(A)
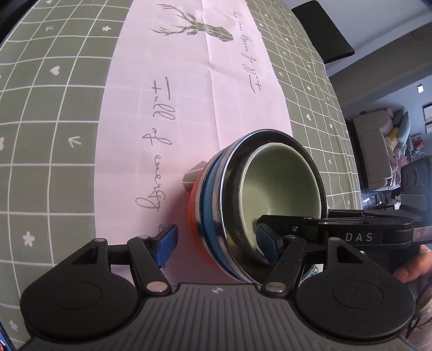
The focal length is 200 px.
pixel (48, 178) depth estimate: 6 inches
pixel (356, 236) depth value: 4 inches
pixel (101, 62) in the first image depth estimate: 7 inches
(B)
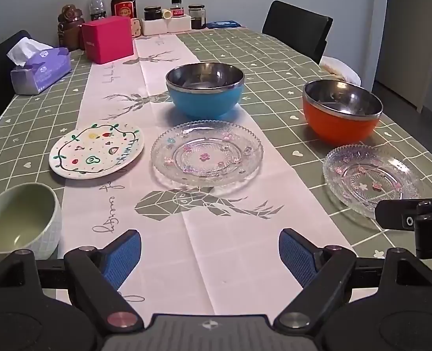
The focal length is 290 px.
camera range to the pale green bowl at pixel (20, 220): 11 inches
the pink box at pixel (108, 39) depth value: 28 inches
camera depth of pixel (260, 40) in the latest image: 36 inches
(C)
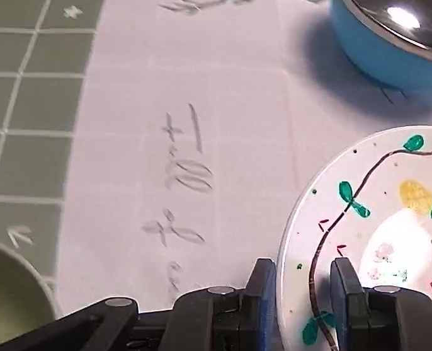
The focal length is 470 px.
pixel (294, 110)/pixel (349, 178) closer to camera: pixel (349, 178)
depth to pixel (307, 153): 12 inches
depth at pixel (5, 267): 8 inches
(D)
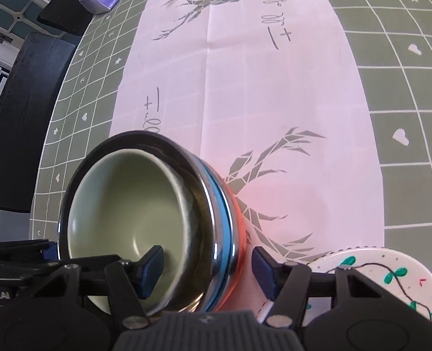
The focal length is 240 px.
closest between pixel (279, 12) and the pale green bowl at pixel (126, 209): the pale green bowl at pixel (126, 209)
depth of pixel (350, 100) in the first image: 79 inches
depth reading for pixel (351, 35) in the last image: 8 inches
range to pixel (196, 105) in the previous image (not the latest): 12 inches
